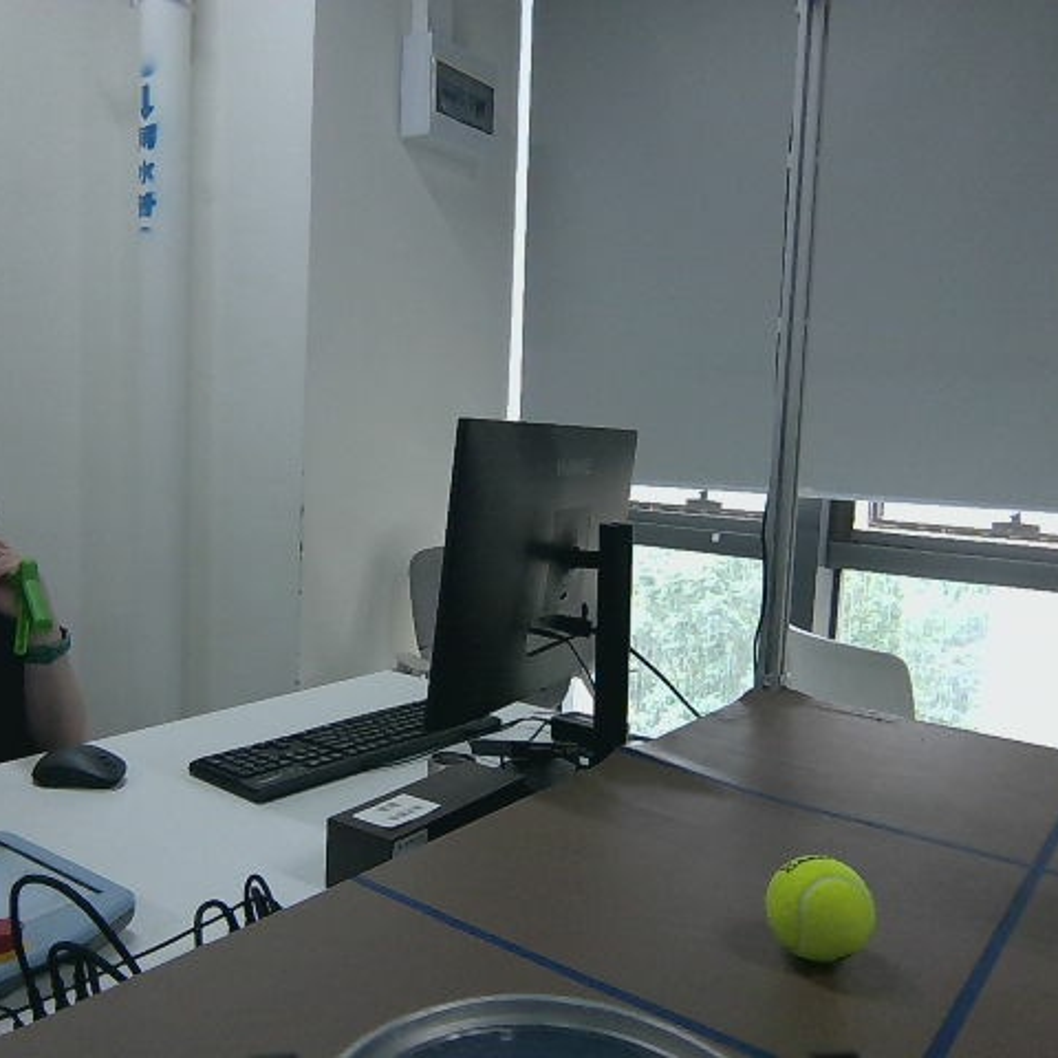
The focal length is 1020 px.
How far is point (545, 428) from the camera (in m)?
1.138
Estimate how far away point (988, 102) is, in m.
2.316
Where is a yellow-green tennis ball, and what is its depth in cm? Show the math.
Position in the image: (821, 909)
Edge pixels: (769, 924), (870, 891)
Apparent span = √((870 − 769)² + (924 − 891)²) = 106 px
True span ≈ 6.8 cm
Depth = focal length × true span / apparent span = 1020 × 6.8 / 106 = 65.4 cm
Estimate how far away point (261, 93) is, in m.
2.340
